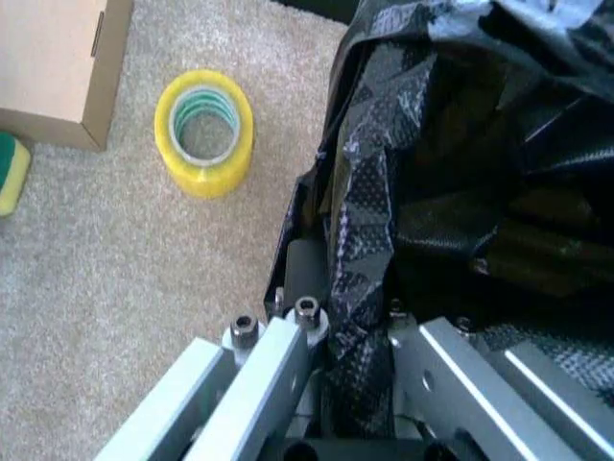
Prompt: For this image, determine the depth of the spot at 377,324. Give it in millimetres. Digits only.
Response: 94

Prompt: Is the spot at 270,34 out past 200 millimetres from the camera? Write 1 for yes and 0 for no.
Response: 1

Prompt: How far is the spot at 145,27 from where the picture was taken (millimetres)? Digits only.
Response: 448

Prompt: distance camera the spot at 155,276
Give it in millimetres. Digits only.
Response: 378

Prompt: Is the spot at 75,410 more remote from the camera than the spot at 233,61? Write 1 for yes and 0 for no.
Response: 0

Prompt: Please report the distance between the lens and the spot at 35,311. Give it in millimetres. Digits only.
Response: 342

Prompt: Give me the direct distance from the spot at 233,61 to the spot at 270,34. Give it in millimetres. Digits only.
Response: 72

